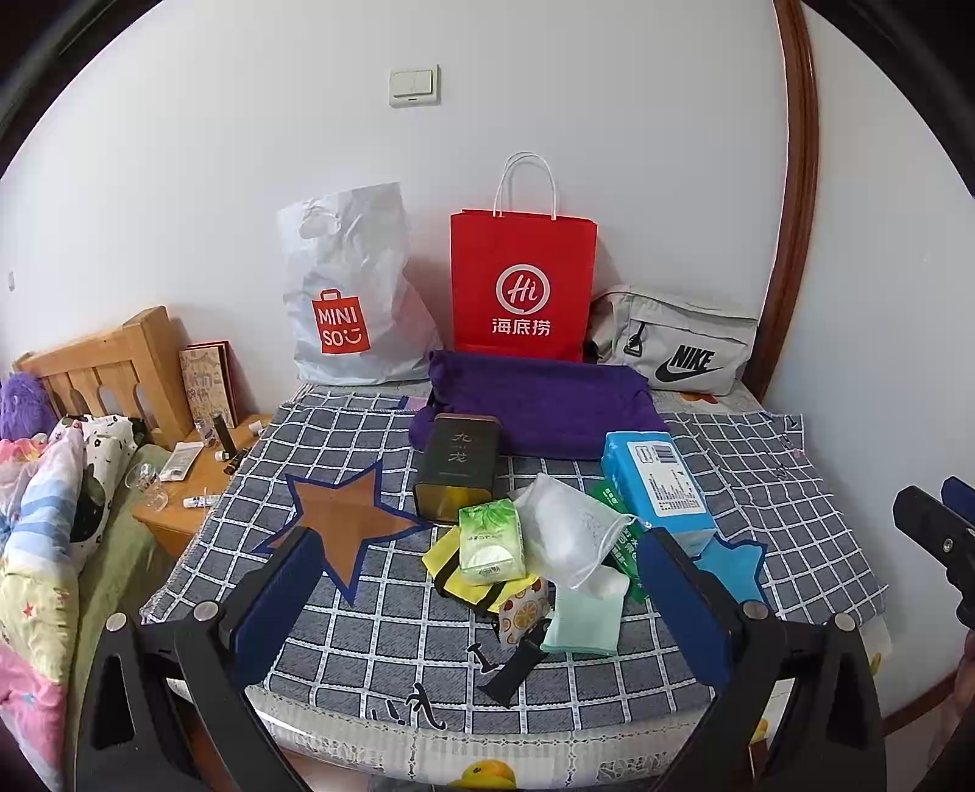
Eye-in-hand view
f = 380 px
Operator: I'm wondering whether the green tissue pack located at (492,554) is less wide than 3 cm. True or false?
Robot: false
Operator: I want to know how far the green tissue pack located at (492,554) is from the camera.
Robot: Close to 30.5 cm.
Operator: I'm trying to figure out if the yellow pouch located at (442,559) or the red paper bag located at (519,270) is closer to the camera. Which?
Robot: The yellow pouch is closer to the camera.
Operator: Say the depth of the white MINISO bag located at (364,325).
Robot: 51.3 cm or so.
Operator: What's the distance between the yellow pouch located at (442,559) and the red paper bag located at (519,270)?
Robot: Best guess: 43.1 cm.
